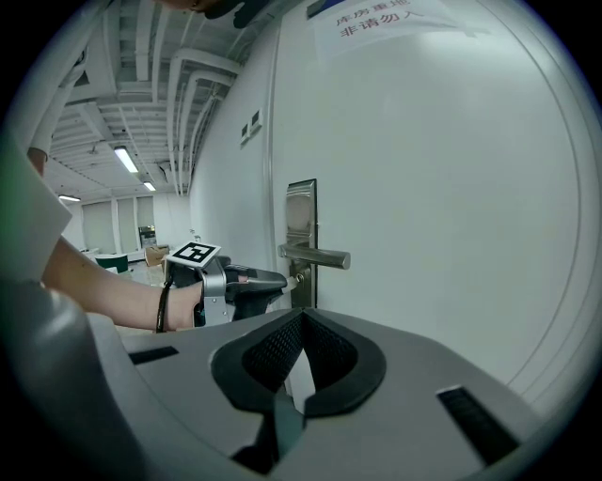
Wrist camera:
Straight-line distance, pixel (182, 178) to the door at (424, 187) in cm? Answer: 452.8
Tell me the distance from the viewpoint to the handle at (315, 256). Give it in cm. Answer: 19.8
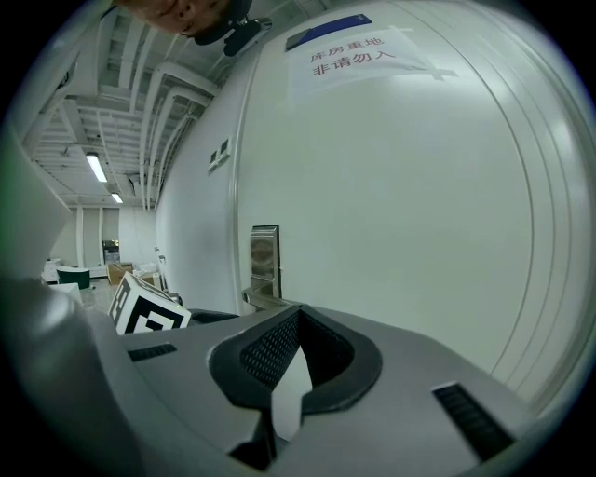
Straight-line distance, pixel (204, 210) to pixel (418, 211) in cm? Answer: 80.0
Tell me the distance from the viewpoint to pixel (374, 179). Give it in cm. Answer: 17.8
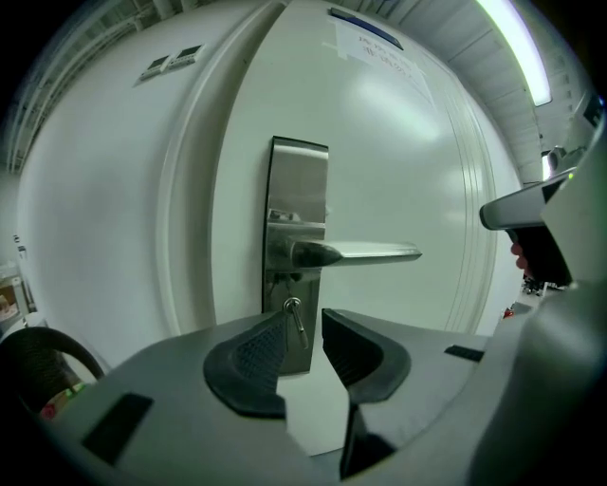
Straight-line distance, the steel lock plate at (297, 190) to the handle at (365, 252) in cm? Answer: 9.5
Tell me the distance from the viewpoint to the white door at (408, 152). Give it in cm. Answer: 20.2
